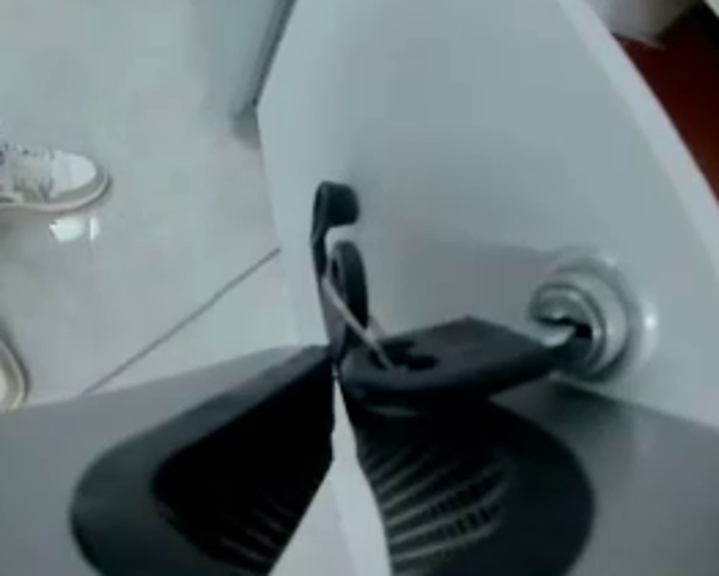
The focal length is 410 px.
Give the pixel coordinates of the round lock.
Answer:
[583,314]

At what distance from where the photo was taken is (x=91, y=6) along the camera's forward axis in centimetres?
64.8

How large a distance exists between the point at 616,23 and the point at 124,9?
36.35 inches

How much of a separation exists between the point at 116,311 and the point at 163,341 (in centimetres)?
8.3

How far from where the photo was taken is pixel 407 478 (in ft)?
0.336

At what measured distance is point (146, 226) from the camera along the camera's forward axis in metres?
0.632

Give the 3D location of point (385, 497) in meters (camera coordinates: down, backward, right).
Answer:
(0.055, -0.112, 0.007)

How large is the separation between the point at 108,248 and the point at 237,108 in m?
0.327

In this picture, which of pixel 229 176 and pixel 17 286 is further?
pixel 229 176

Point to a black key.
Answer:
(443, 360)

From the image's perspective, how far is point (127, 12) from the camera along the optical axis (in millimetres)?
675

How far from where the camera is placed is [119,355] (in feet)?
1.921

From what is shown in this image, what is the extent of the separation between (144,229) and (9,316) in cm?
24.7

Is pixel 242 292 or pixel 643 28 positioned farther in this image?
pixel 242 292

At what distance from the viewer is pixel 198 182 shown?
0.676 metres

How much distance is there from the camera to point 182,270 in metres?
0.642

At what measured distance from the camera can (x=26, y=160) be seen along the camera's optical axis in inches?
19.64

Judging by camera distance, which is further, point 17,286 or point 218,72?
point 218,72

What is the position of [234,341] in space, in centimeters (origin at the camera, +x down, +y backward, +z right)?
(8.6, -65.0, -18.8)
